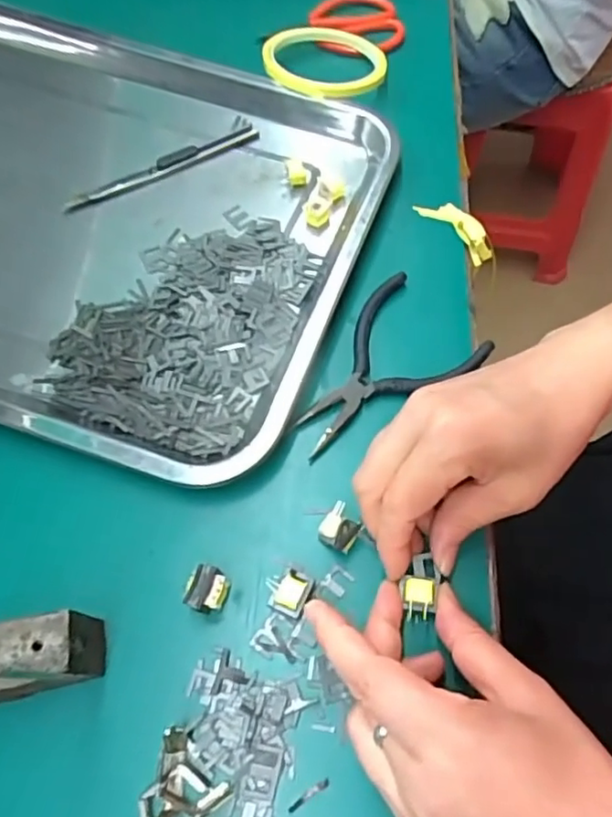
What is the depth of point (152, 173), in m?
0.408
